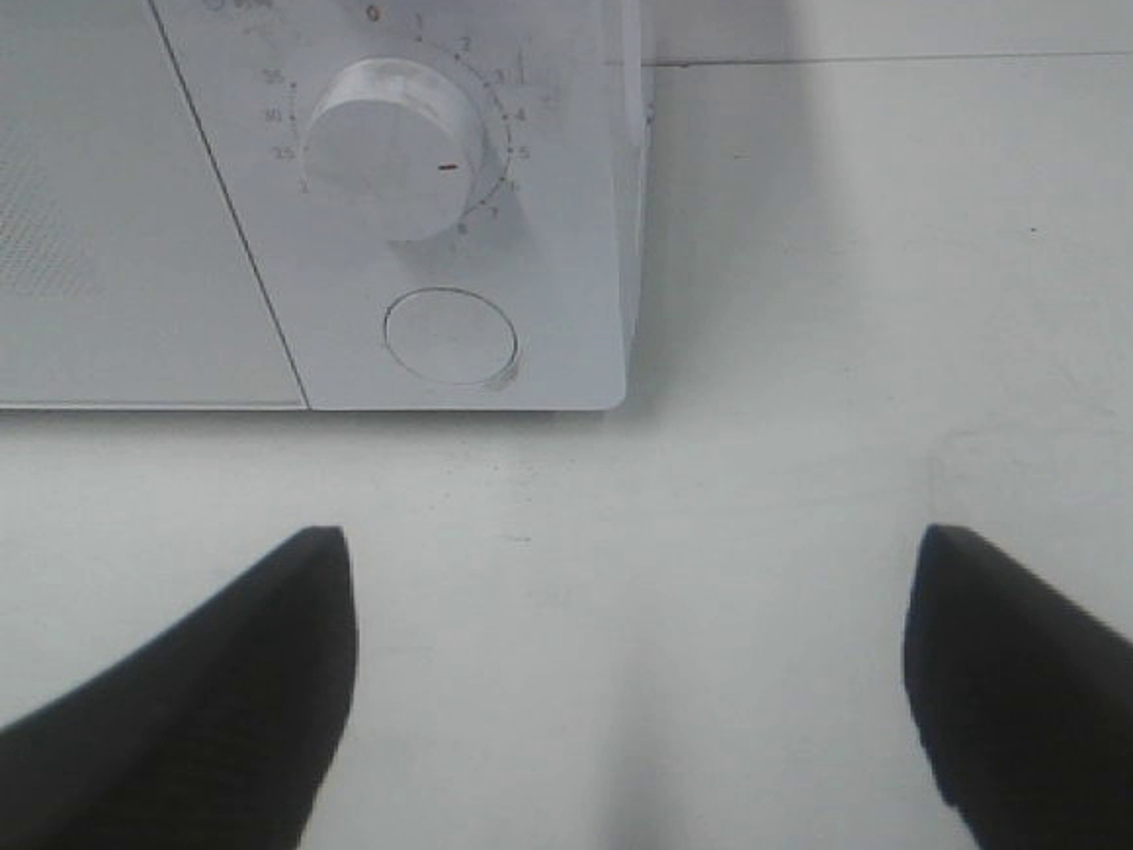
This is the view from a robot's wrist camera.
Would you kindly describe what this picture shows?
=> The picture shows the lower right part of a pale grey appliance with a dial and a button, resting on a whitish surface, with two dark gripper fingers in the foreground.
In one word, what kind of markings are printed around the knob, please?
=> Numbers
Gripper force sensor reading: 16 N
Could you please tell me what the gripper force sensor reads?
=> The gripper force sensor reads 16 N.
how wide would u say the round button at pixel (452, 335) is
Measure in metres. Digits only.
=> 0.035
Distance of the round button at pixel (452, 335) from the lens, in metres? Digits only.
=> 0.262
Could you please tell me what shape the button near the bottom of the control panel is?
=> Round, slightly oval from this angle
